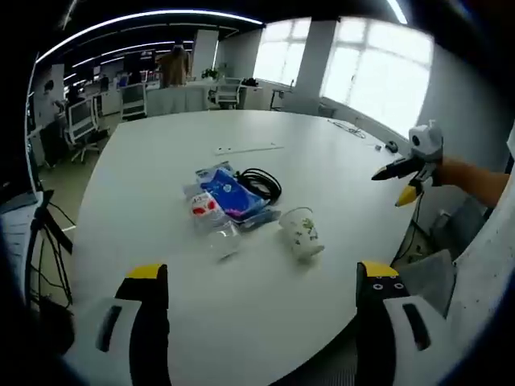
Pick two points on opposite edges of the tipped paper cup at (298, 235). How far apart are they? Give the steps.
Real size ~ 5.6 cm
Opposite edges: (286, 240), (315, 229)
Size in pixels = sqrt((315 - 286)**2 + (240 - 229)**2) = 31 px
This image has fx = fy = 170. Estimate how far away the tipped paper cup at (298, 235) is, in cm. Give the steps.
Depth = focal length * real size / size in pixels = 170 * 5.6 / 31 = 30.7 cm
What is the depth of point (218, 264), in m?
0.26
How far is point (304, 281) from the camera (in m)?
0.26
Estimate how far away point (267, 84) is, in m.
3.56
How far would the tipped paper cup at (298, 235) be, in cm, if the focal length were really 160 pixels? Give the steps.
Depth = focal length * real size / size in pixels = 160 * 5.6 / 31 = 28.9 cm
